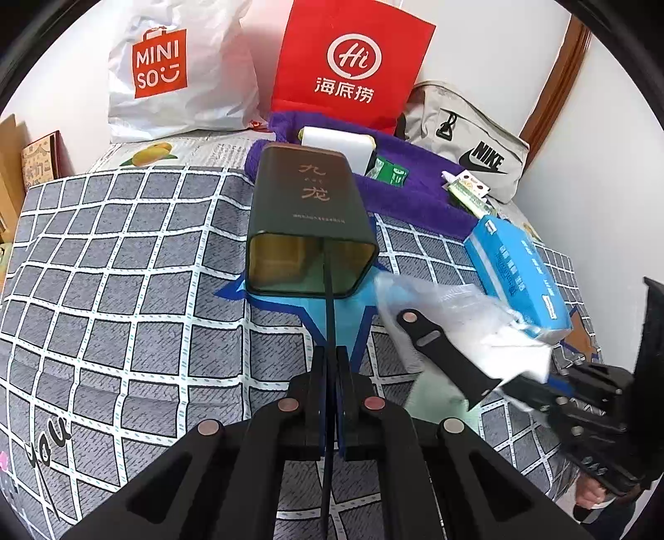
Question: Work out how far the spot at 151,266 is from the camera's viewpoint. Answer in m. Round it.
Answer: 0.16 m

Question: Along the viewing direction, how far away is the spot at 462,195? Answer in m. Round it.
Answer: 0.29 m

Question: In this picture, how far from the camera is the spot at 355,107? Answer in m. Round it.
Answer: 0.35 m

